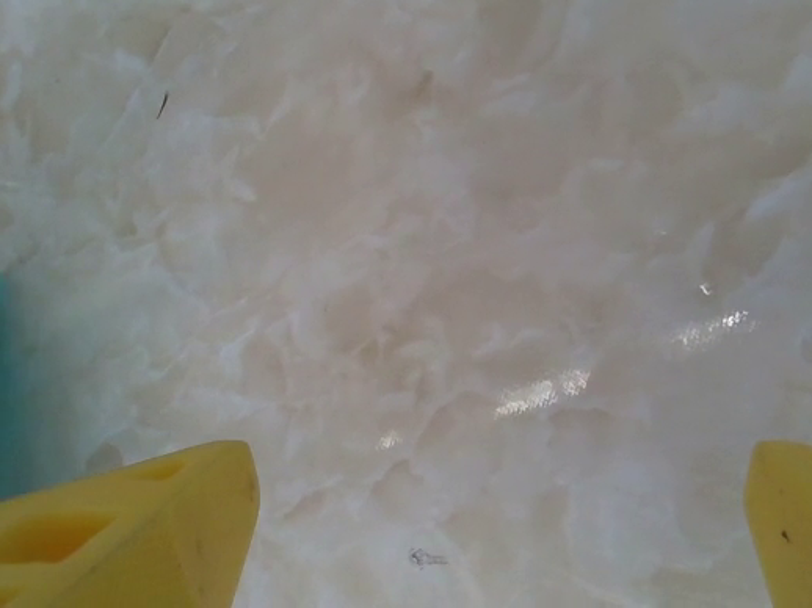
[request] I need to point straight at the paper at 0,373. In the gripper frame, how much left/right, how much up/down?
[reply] Left by 231 mm, then down by 107 mm
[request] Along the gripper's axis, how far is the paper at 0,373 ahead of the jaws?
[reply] Approx. 160 mm
